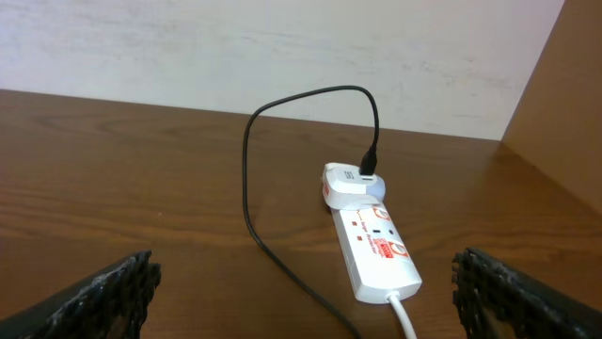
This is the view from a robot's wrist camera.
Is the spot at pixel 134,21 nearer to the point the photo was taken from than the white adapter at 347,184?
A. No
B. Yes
A
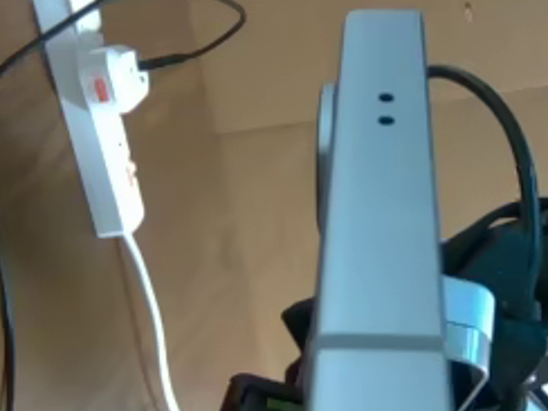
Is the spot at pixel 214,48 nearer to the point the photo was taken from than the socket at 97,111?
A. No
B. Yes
A
